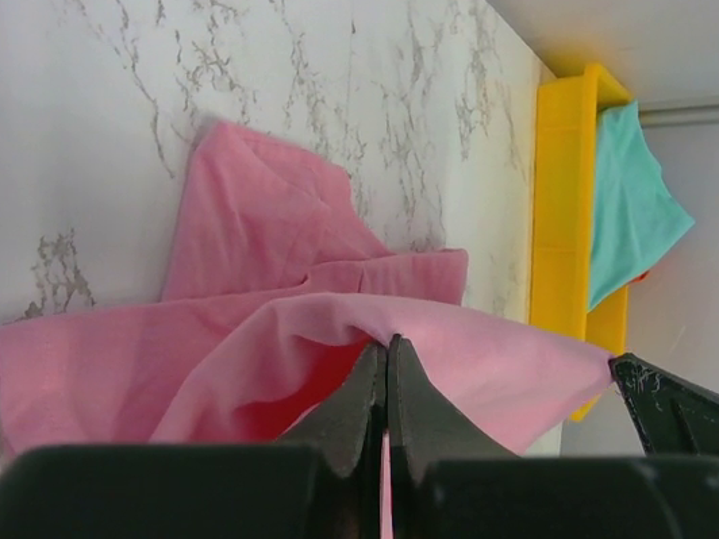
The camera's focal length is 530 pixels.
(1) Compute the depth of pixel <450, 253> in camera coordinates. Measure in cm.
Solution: Approximately 37.1 cm.
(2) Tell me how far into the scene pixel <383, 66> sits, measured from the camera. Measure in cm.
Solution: Approximately 33.0 cm.
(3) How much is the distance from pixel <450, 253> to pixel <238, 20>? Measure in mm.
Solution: Approximately 202 mm.
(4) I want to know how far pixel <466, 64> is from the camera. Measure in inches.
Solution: Approximately 16.5 in.
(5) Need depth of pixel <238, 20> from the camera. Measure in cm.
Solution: Approximately 24.2 cm.
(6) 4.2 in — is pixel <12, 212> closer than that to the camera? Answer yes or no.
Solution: No.
